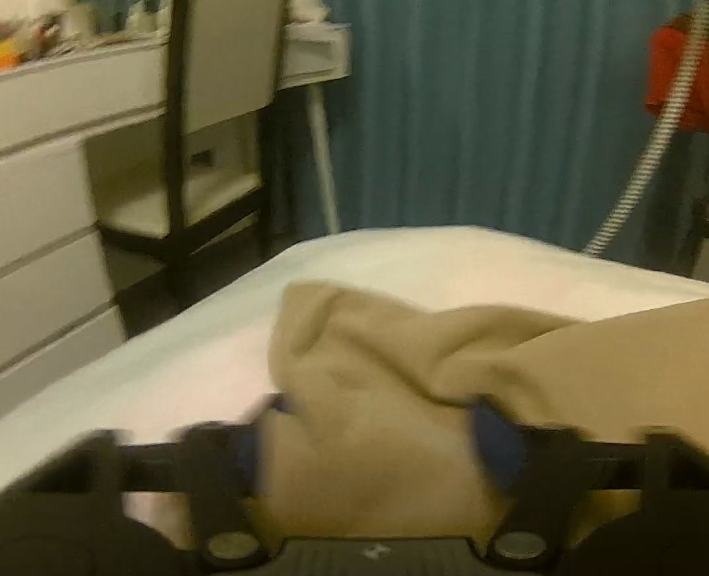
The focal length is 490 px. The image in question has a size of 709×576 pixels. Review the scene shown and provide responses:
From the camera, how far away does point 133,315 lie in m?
1.066

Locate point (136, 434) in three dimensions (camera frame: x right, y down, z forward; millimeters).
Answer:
(-78, 52, 157)

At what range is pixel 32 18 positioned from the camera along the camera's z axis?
80.6 centimetres

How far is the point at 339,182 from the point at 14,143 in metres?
1.015

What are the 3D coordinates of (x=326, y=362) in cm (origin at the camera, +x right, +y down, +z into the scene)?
(-0.8, 2.0, 13.2)

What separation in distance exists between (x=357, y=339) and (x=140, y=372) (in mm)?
110

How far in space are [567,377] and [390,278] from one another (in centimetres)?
14.1

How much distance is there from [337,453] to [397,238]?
0.205 m

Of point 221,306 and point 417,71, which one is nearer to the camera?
point 221,306

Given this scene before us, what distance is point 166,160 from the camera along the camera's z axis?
2.589 ft

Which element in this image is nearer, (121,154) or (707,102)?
(707,102)

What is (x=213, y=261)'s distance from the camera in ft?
3.820

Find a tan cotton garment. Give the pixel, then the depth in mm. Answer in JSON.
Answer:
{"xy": [602, 394], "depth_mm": 113}

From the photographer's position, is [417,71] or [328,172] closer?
[417,71]

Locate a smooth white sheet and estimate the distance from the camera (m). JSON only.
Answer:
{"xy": [423, 255], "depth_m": 0.267}

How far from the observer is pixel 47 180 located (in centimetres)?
69.2

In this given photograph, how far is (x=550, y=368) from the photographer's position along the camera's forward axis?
0.392 feet

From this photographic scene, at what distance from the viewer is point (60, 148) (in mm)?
693

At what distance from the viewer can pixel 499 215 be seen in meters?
1.280
